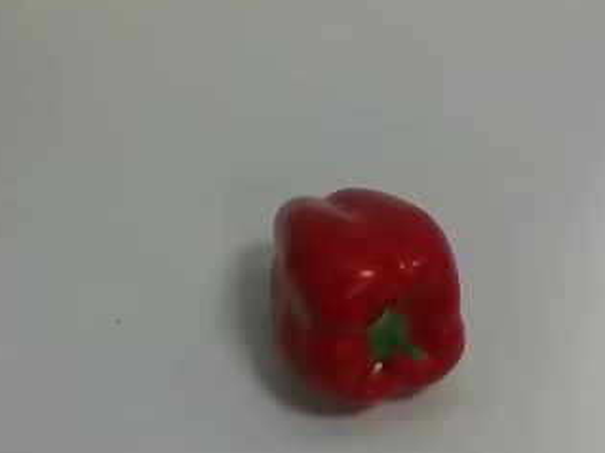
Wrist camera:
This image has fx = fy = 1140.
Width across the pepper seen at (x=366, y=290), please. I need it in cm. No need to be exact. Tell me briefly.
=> 7 cm wide.
